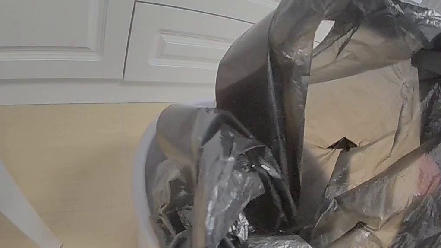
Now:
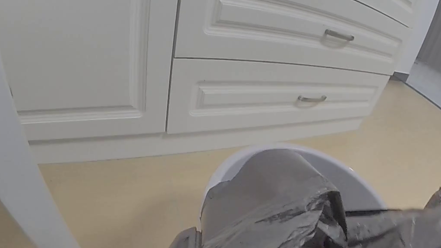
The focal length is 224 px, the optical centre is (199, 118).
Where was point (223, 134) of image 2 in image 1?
[182, 87]
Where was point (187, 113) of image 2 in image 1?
[146, 62]
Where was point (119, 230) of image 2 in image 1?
[68, 175]
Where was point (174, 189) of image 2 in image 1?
[127, 137]
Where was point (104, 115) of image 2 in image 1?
[59, 55]
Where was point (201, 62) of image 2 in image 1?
[165, 10]
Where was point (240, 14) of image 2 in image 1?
out of view
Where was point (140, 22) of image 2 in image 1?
out of view
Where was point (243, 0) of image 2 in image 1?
out of view
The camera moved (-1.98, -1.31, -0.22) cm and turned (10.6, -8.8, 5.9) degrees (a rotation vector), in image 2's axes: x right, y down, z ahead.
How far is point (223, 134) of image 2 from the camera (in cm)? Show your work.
In image 1: (182, 87)
Lens distortion: small
Without the rotation = (182, 87) rotated by (-10.6, 8.8, -5.9) degrees = (216, 129)
Shift in x = 216 - 223 = -7 px, too small to triangulate
Estimated depth ≈ 57.1 cm
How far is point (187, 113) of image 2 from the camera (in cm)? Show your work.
In image 1: (146, 62)
Lens distortion: small
Without the rotation = (146, 62) rotated by (-10.6, 8.8, -5.9) degrees = (179, 109)
Shift in x = 179 - 187 = -8 px, too small to triangulate
Estimated depth ≈ 49.1 cm
